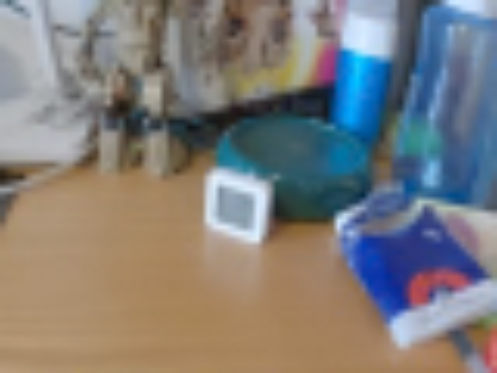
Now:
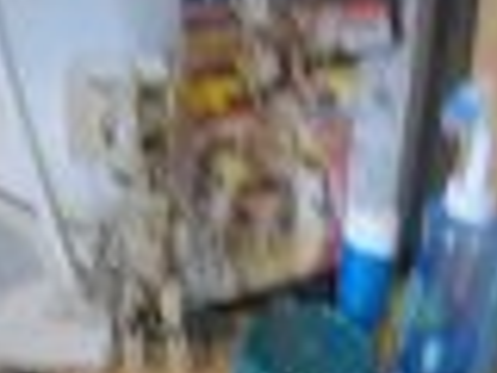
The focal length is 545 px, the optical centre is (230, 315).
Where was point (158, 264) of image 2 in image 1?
[144, 54]
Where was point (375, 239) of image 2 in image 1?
[374, 41]
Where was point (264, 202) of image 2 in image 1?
[258, 8]
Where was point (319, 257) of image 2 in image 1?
[314, 72]
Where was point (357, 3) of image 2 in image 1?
out of view
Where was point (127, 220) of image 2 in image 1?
[115, 11]
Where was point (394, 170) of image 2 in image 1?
out of view
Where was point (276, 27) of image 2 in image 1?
out of view
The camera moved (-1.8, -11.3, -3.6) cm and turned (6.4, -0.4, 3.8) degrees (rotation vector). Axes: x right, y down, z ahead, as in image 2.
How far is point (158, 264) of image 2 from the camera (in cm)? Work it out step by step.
In image 1: (144, 54)
Lens distortion: too large to triangulate
Depth ≈ 44.3 cm
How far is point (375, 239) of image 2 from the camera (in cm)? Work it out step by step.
In image 1: (374, 41)
Lens distortion: too large to triangulate
Depth ≈ 43.9 cm
